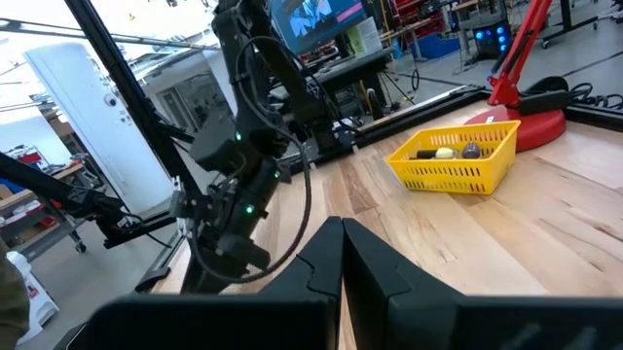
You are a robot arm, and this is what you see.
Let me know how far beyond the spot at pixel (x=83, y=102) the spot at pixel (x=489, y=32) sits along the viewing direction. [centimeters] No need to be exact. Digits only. 110
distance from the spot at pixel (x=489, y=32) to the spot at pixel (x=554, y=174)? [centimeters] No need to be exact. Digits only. 513
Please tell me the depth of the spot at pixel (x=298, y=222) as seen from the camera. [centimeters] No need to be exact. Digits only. 54
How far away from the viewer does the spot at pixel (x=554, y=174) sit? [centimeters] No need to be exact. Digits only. 38
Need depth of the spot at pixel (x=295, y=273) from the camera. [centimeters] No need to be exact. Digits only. 7
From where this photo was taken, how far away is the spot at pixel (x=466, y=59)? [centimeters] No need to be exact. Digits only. 492
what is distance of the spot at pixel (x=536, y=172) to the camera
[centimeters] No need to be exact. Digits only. 40
